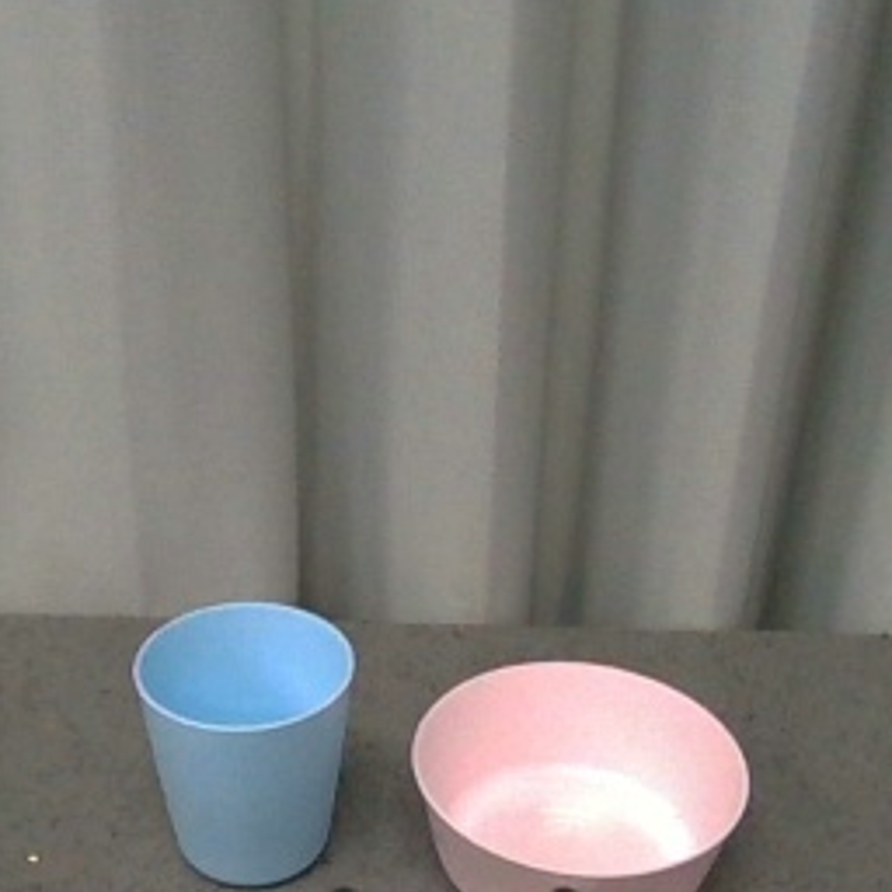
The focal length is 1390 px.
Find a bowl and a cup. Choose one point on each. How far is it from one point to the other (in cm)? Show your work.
Bowl: at (566, 771), depth ≈ 55.3 cm
Cup: at (242, 681), depth ≈ 52.7 cm
Offset across the image ≈ 13.3 cm
Depth offset = 55.3 − 52.7 = 2.6 cm
Total distance = √(offset across the image² + depth offset²) = √(13.3² + 2.6²) = 13.6 cm
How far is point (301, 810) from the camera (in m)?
0.491
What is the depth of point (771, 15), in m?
0.521
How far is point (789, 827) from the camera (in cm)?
53.5
